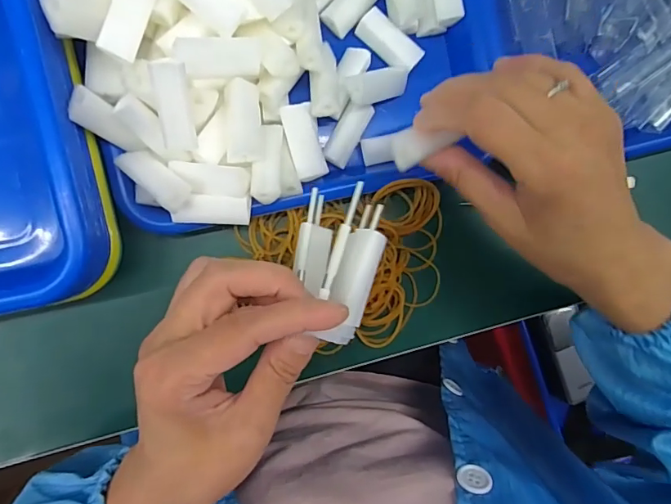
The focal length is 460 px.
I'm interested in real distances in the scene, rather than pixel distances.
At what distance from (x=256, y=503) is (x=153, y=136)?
0.718 feet

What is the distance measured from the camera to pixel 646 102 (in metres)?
0.321

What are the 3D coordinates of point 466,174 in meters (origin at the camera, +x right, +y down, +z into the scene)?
(0.067, -0.040, 0.234)

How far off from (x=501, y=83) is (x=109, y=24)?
19.7cm

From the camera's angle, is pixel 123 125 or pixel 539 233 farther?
pixel 123 125

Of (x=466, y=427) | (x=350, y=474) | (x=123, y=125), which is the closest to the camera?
(x=123, y=125)

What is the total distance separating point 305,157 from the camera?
0.279 m

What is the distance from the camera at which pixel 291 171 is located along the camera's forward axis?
0.275 metres

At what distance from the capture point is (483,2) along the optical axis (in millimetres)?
293

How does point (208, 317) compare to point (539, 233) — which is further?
point (539, 233)

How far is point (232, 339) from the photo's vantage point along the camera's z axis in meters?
0.184

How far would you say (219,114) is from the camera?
0.268 metres

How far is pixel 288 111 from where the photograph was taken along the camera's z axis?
0.917 feet

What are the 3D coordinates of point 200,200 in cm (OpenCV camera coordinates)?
(-7.8, -3.0, 26.6)

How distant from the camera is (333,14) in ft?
0.981

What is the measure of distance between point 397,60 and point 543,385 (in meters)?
0.473

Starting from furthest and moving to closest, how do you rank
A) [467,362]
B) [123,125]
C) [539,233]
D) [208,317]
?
[467,362], [123,125], [539,233], [208,317]

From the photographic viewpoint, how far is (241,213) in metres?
0.267

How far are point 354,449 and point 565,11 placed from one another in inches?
12.85

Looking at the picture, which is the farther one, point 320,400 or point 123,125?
point 320,400

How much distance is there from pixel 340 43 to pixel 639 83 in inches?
8.31

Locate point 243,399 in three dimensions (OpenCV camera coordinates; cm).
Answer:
(-4.1, 6.5, 20.3)

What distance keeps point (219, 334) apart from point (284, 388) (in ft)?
0.143
